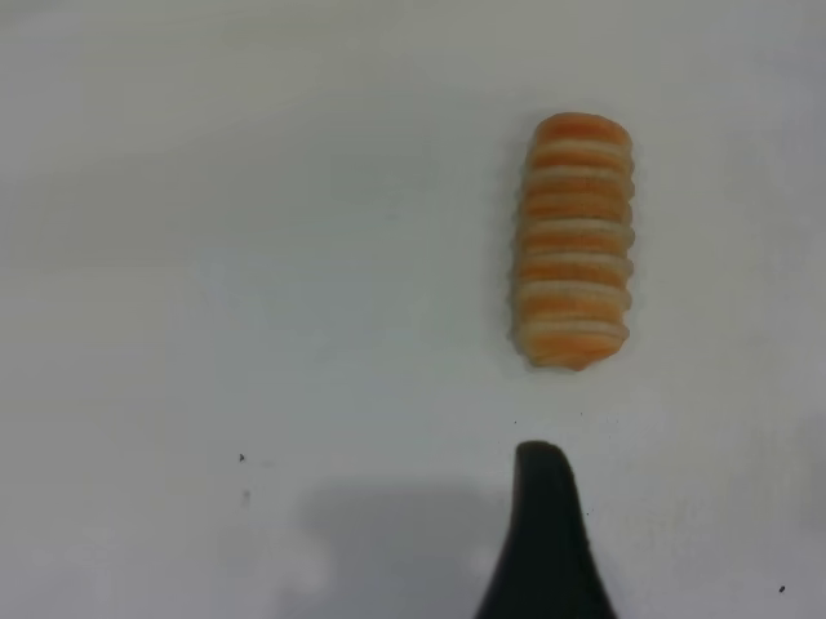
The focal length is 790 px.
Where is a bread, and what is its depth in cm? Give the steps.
Location: (574, 240)
Edges: (565, 367), (583, 114)
Apparent size = sqrt((583 - 565)**2 + (367 - 114)**2) = 254 px
Actual size ~ 14.6 cm
Depth = focal length * actual size / apparent size = 790 * 14.6 / 254 = 45.4 cm
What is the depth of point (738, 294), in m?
0.457
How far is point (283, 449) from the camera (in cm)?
44.5
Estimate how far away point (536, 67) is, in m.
0.498
